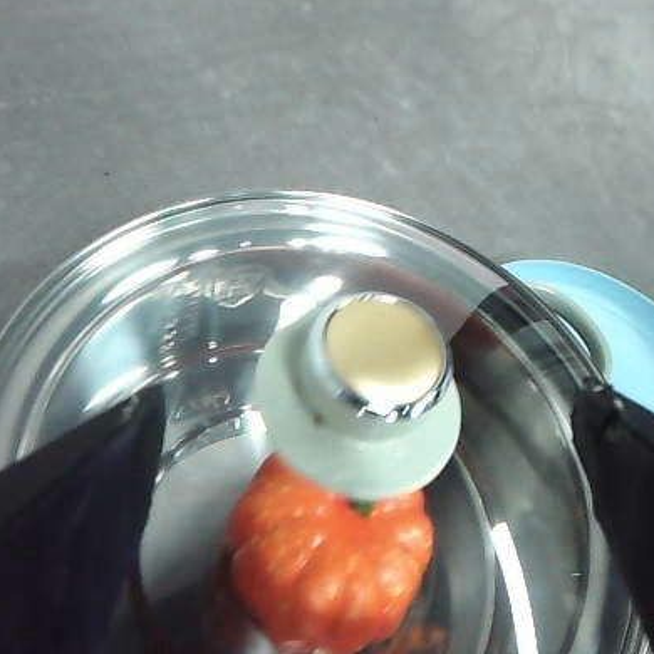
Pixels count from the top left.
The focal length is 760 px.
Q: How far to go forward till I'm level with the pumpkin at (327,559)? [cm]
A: 10.8 centimeters
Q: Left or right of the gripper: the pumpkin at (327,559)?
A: left
